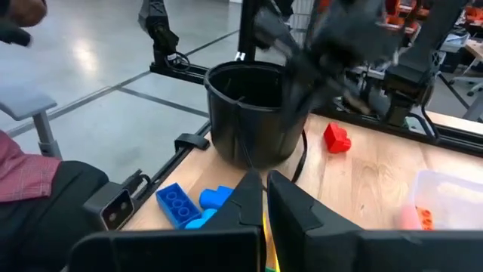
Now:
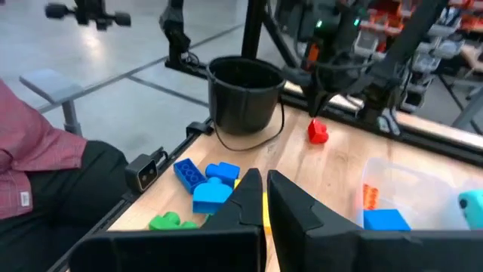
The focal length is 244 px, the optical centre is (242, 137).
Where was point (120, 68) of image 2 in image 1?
[111, 80]
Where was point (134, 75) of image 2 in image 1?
[126, 86]
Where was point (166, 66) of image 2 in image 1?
[153, 71]
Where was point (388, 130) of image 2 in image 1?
[422, 132]
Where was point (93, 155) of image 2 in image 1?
[66, 179]
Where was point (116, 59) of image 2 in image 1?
[107, 70]
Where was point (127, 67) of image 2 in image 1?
[119, 78]
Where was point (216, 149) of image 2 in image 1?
[212, 167]
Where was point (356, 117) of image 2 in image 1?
[379, 118]
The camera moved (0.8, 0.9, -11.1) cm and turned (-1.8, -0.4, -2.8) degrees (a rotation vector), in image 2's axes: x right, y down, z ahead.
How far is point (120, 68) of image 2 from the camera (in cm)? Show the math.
Same point in image 1: (111, 80)
Lens distortion: small
Without the rotation = (111, 80) rotated by (1.8, 0.4, 2.8) degrees = (115, 66)
Parallax in x = 115 − 120 = -5 px, too small to triangulate
Depth ≈ 255.7 cm
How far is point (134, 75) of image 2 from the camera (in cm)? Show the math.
Same point in image 1: (126, 86)
Lens distortion: small
Without the rotation = (126, 86) rotated by (1.8, 0.4, 2.8) degrees = (130, 73)
Parallax in x = 130 − 134 = -4 px, too small to triangulate
Depth ≈ 248.4 cm
